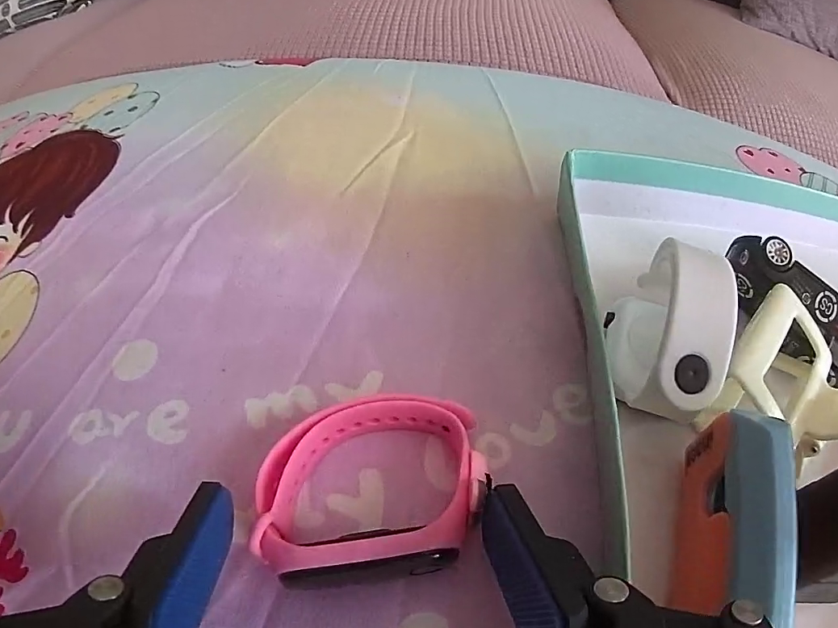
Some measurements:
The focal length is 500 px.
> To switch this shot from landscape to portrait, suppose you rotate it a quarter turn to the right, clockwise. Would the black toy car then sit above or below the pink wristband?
below
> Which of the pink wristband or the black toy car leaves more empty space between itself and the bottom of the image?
the black toy car
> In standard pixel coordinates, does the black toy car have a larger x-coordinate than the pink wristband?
yes
